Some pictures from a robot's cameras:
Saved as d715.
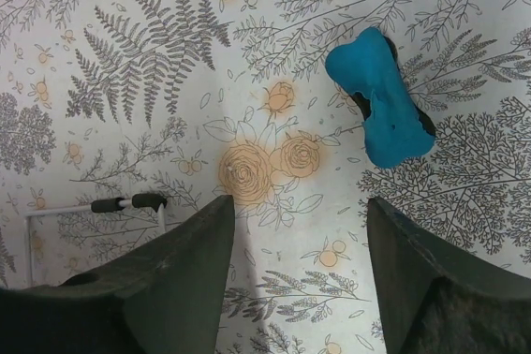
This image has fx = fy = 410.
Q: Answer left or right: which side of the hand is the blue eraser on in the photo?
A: right
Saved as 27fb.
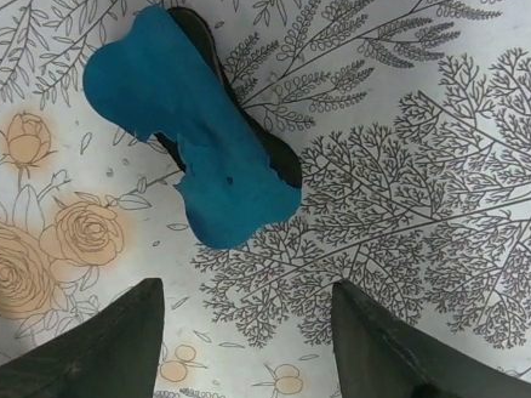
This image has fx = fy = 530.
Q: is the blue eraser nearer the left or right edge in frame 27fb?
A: left
